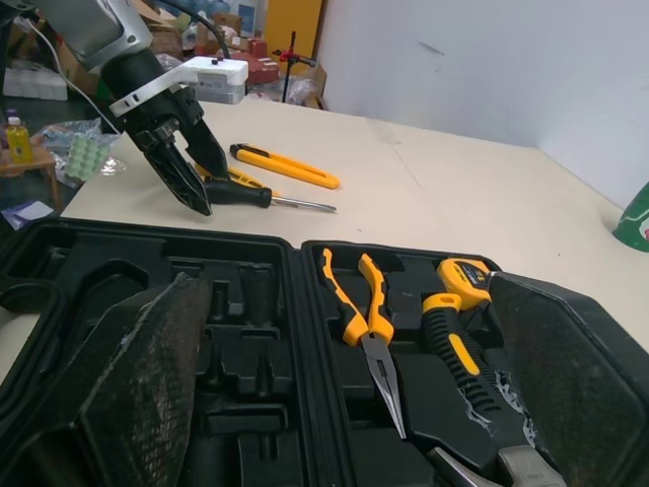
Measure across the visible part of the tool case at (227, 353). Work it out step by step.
Real size: about 23.2 cm
Opposite edges: (21, 352), (432, 354)
Size in pixels = sqrt((432 - 21)^2 + (354 - 352)^2) = 411 px
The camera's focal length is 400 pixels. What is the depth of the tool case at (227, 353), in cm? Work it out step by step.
Depth = focal length * real size / size in pixels = 400 * 23.2 / 411 = 22.6 cm
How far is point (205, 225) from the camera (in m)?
0.36
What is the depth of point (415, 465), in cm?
19.9
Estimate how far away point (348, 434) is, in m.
0.20
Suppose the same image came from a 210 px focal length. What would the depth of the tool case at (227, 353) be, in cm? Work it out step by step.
Depth = focal length * real size / size in pixels = 210 * 23.2 / 411 = 11.9 cm
